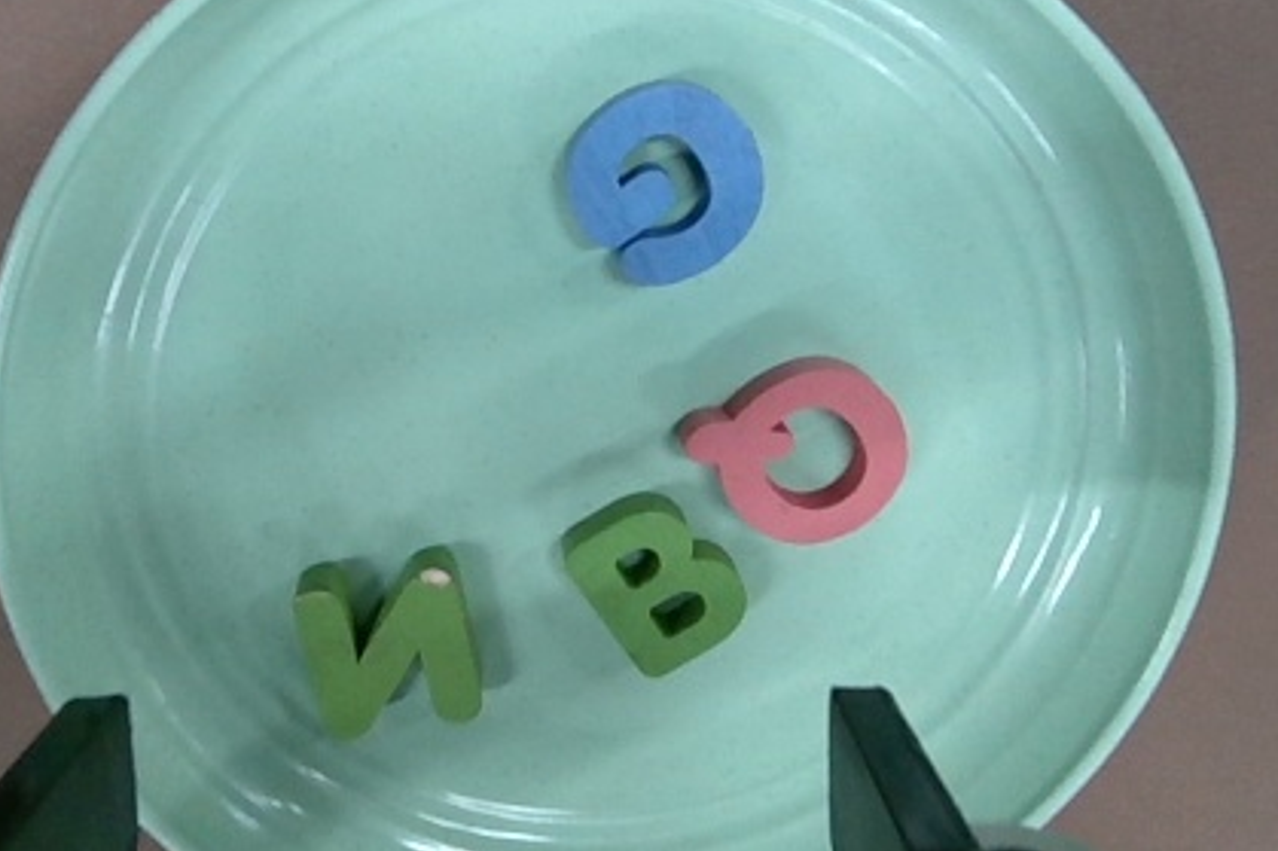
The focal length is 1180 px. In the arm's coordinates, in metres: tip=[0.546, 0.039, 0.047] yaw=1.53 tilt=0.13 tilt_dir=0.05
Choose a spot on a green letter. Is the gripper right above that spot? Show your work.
Green letter: at (657, 584)
Spot straight below the gripper: (491, 548)
Gap right in the picture ≈ 0.029 m
Gap up in the picture ≈ -0.005 m
Picture right, in the arm's axes = (cos(yaw), sin(yaw)) = (cos(1.53), sin(1.53)) = (0.041, 0.999)
Picture up, in the arm's axes = (-sin(yaw), cos(yaw)) = (-0.999, 0.041)
Move = gap right × picture right + gap up × picture up = 0.029 × (0.041, 0.999) + (-0.005) × (-0.999, 0.041) = (0.006, 0.029) m
Goal = tip + move = (0.546, 0.039) + (0.006, 0.029) = (0.552, 0.068) m
Length of the move = √(0.006² + 0.029²) = 0.030 m
Lined up (within 0.02 m)? 0.030 ≥ 0.02, so no
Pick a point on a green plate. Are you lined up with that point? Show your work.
Green plate: at (312, 321)
Spot straight below the gripper: (491, 548)
Gap right in the picture ≈ -0.029 m
Gap up in the picture ≈ 0.043 m
Picture right, in the arm's axes = (cos(yaw), sin(yaw)) = (cos(1.53), sin(1.53)) = (0.041, 0.999)
Picture up, in the arm's axes = (-sin(yaw), cos(yaw)) = (-0.999, 0.041)
Move = gap right × picture right + gap up × picture up = -0.029 × (0.041, 0.999) + 0.043 × (-0.999, 0.041) = (-0.044, -0.027) m
Goal = tip + move = (0.546, 0.039) + (-0.044, -0.027) = (0.502, 0.012) m
Length of the move = √((-0.044)² + (-0.027)²) = 0.052 m
Lined up (within 0.02 m)? 0.052 ≥ 0.02, so no
